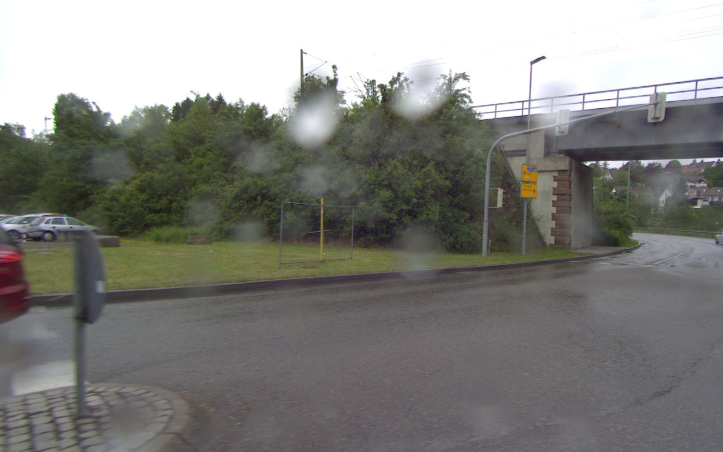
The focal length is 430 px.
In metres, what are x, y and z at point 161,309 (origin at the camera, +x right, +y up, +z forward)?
(-3.96, -1.58, 8.54)

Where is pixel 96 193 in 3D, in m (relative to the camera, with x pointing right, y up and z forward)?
(-17.41, 2.06, 28.65)

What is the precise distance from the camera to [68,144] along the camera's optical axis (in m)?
33.6

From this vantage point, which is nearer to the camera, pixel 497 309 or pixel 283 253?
pixel 497 309

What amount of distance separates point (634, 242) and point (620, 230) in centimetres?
232

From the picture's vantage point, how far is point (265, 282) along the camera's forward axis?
33.4 feet

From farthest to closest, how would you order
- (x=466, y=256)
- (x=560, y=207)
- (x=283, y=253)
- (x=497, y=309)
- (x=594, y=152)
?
1. (x=594, y=152)
2. (x=560, y=207)
3. (x=466, y=256)
4. (x=283, y=253)
5. (x=497, y=309)

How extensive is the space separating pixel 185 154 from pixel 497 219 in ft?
76.4

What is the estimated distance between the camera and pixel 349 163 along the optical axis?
2409 cm

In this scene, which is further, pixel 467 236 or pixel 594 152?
pixel 594 152

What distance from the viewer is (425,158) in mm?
22853

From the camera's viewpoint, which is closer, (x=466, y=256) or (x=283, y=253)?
(x=283, y=253)

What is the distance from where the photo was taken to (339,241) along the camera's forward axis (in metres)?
22.1

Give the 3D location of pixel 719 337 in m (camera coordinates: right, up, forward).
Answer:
(5.48, -1.63, 6.39)

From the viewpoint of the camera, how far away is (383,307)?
26.2ft

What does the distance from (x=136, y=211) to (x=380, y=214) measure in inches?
639

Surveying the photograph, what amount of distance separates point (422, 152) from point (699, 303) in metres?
15.4

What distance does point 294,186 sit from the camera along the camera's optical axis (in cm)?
2360

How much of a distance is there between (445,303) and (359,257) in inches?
296

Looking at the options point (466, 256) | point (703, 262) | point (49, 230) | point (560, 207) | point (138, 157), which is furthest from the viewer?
point (138, 157)

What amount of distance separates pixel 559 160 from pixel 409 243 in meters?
14.2

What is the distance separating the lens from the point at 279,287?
10.3 meters

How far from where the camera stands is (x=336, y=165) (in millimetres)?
23720
